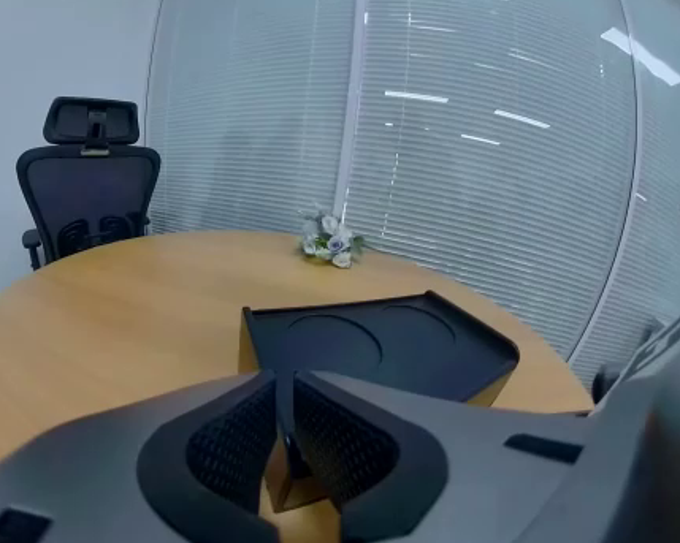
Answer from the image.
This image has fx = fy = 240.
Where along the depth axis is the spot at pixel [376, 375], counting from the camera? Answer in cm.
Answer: 16.9 cm
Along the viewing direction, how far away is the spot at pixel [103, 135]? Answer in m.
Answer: 0.441 m
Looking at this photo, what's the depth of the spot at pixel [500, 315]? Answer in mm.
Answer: 466 mm
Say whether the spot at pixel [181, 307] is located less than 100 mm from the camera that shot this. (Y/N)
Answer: N
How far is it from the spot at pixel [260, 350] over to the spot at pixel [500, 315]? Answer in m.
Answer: 0.496 m
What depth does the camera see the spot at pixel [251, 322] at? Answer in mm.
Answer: 175 mm
